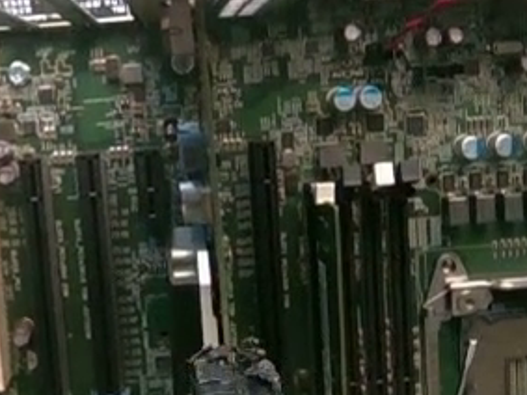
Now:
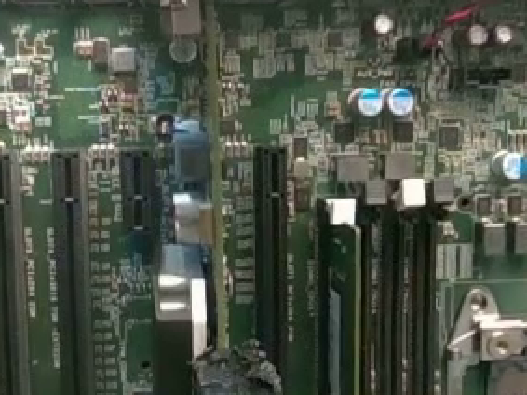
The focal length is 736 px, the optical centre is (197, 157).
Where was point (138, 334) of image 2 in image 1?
[156, 307]
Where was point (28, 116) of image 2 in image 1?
[54, 125]
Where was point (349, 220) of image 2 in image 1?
[330, 200]
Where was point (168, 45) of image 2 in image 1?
[169, 59]
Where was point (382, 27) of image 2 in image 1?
[351, 35]
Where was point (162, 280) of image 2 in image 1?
[174, 254]
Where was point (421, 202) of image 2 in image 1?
[391, 182]
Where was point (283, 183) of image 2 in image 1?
[274, 171]
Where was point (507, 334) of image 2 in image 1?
[474, 292]
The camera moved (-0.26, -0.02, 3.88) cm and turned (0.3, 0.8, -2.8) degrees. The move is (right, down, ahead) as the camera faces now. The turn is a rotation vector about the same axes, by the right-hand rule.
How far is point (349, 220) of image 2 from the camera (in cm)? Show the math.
Match in image 1: (330, 200)
Lens distortion: small
With the camera's turn undone = (330, 200) rotated by (-0.3, -0.8, 2.8) degrees = (317, 210)
Disparity in x = 317 - 349 = -32 px
Pixels from centre = 317 - 197 = 120 px
Depth = (focal length × move right - pixels from centre × move ahead) / disparity = (736 × (-0.26) - 120 × 3.88) / (-32) = (-191.36 - 465.6) / (-32) = -656.96 / (-32) = 20.5 cm
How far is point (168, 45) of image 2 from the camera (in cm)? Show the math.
Match in image 1: (169, 59)
Lens distortion: small
With the camera's turn undone = (169, 59) rotated by (-0.3, -0.8, 2.8) degrees = (163, 61)
Disparity in y = 61 - 45 = 16 px
Pixels from centre = 61 - 157 = -96 px
Depth = (focal length × move down - pixels from centre × move ahead) / disparity = (736 × (-0.02) - (-96) × 3.88) / 16 = (-14.72 - (-372.48)) / 16 = 357.76 / 16 = 22.4 cm
